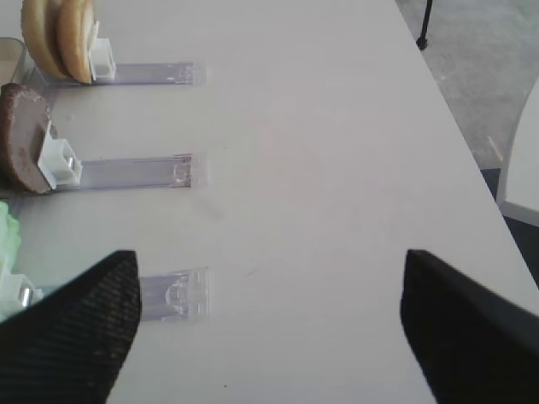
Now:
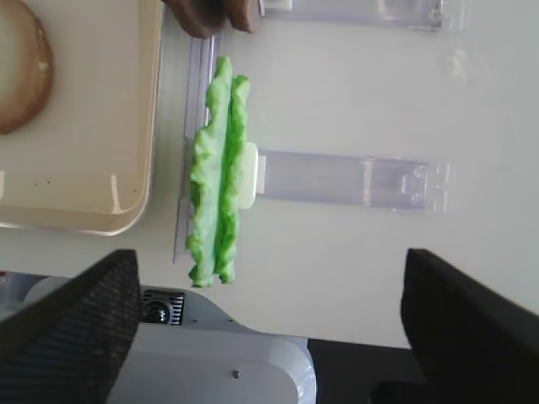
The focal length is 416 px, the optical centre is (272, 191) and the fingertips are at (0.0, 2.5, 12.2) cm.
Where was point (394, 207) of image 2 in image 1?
[163, 317]
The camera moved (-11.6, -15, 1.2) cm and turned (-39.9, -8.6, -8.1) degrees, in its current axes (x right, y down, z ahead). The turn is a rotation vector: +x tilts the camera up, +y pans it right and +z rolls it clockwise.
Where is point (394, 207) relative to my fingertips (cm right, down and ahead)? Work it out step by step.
Same point in image 1: (163, 317)
Lens distortion: small
Without the rotation = (163, 317) rotated by (39.9, 8.6, 8.1) degrees = (231, 2)
Parallax in y = 2 - 207 = -205 px
Pixels from centre = 2 - 191 = -189 px
Depth = (focal length × move down - pixels from centre × move ahead) / parallax = (416 × (-15) - (-189) × 1.2) / (-205) = (-6240 - (-226.8)) / (-205) = -6013.2 / (-205) = 29.3 cm
Right of the camera = (x - centre x) × depth / focal length = (394 - 272) × 29.3 / 416 = 8.6 cm
Down from the camera = (y - centre y) × depth / focal length = (207 - 191) × 29.3 / 416 = 1.1 cm
From the fingertips = (right, down, depth) - fingertips = (8.6, 1.1, 29.3) - (0.0, 2.5, 12.2) = (8.6, -1.4, 17.1) cm
Between the fingers? no
